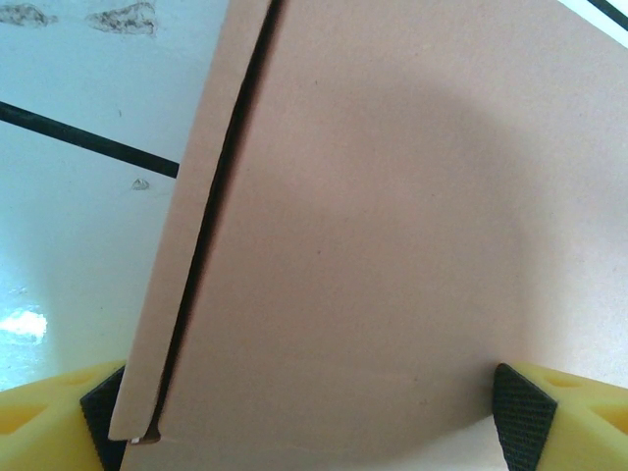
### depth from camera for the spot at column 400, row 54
0.073 metres.

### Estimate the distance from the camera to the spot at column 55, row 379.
0.078 metres.

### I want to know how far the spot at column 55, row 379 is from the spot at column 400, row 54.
0.094 metres.

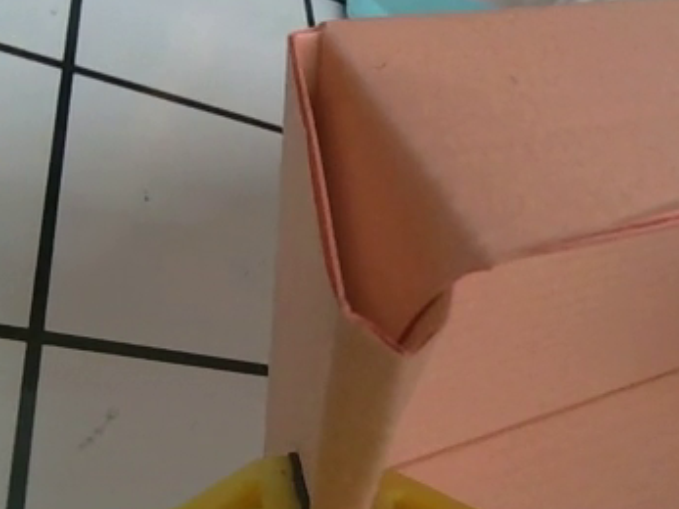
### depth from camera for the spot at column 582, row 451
0.165 metres.

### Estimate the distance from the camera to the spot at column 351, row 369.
0.062 metres.

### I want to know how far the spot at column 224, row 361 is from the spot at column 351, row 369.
0.158 metres.

